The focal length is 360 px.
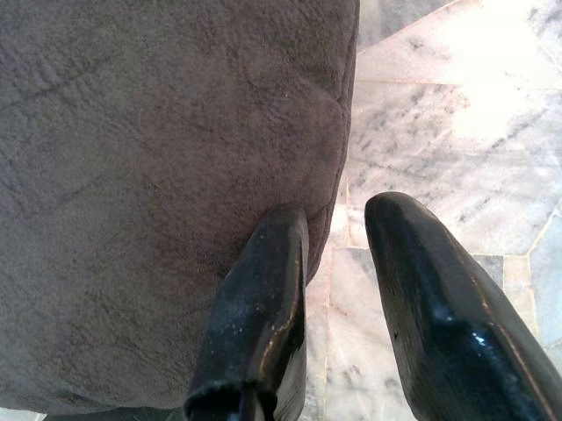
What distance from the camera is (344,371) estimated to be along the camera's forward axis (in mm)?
635

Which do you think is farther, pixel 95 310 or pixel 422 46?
pixel 422 46

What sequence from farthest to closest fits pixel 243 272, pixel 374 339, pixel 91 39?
pixel 374 339
pixel 91 39
pixel 243 272

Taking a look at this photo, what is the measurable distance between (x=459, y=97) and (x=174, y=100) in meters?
0.688

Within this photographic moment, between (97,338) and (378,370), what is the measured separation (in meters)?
0.647

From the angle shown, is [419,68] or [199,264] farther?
[419,68]

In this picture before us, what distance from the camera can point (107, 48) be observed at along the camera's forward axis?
0.088 meters

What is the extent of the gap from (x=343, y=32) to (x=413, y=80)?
619mm

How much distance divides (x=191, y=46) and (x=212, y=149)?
2.7 centimetres

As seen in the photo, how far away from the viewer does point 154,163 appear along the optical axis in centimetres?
9.2

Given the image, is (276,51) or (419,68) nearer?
(276,51)

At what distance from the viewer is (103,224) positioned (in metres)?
0.092

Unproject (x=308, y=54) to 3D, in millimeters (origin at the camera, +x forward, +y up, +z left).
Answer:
(98, 42, -8)

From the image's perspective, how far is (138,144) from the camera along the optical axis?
0.091 meters

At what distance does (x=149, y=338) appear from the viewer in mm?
95

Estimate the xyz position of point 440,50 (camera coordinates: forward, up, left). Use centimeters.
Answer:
(65.1, 28.8, -30.1)

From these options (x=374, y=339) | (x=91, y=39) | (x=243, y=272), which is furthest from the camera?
(x=374, y=339)

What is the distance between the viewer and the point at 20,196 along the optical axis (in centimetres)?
9.1

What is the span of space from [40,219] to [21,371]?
0.142 ft

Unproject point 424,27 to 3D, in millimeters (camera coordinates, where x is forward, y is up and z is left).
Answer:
(651, 330, -271)

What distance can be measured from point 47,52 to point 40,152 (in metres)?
0.025

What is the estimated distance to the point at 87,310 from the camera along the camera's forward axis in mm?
93

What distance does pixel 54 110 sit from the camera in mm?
88
